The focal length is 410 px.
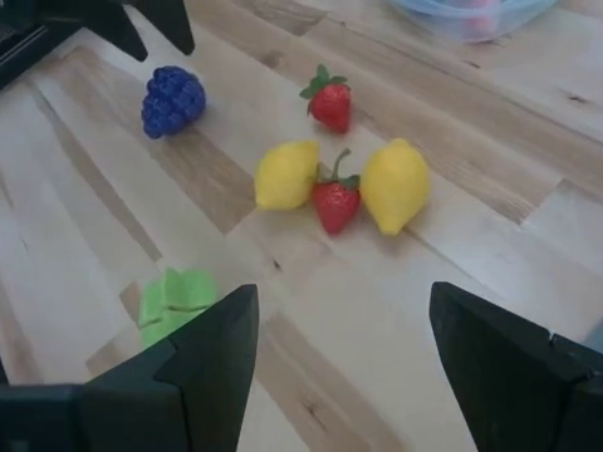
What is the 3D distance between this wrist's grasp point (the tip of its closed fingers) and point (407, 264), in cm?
15.4

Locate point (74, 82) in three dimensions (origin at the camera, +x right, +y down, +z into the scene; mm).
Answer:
(-257, -163, 465)

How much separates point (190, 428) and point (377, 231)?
8.71 inches

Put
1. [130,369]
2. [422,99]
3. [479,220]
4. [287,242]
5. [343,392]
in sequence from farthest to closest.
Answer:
[422,99] > [287,242] > [479,220] > [343,392] > [130,369]

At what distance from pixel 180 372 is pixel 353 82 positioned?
31.9 centimetres

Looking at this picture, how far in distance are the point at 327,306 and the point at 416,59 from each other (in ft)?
0.71

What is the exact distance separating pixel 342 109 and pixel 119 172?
0.684ft

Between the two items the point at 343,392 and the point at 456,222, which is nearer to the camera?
the point at 343,392

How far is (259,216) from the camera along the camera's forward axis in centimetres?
30.3

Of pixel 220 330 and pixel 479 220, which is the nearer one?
pixel 220 330

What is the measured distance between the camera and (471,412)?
8.5cm

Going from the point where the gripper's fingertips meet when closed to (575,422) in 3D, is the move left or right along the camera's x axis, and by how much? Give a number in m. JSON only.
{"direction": "right", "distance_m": 0.026}

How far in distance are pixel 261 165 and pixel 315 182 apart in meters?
0.04

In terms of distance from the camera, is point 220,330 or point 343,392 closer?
point 220,330

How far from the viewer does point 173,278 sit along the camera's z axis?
25.5 centimetres

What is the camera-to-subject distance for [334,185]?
26.0 centimetres

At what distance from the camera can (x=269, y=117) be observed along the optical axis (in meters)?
0.35

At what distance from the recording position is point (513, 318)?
82 mm

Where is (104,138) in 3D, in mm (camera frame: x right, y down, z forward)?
(-192, -85, 401)

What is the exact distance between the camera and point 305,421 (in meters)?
0.23

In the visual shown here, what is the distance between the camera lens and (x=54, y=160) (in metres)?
0.41

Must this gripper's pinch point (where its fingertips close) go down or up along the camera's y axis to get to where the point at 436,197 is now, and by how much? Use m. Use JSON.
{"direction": "up", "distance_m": 0.038}

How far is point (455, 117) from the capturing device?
0.968 ft

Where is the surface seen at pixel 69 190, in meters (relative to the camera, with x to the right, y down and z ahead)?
(-0.214, -0.033, 0.379)

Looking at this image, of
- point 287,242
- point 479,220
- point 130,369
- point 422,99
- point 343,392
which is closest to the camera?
point 130,369

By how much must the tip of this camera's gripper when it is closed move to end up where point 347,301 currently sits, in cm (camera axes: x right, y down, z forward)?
(1.6, 2.8, 14.4)

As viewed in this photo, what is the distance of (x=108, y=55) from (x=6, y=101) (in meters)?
0.14
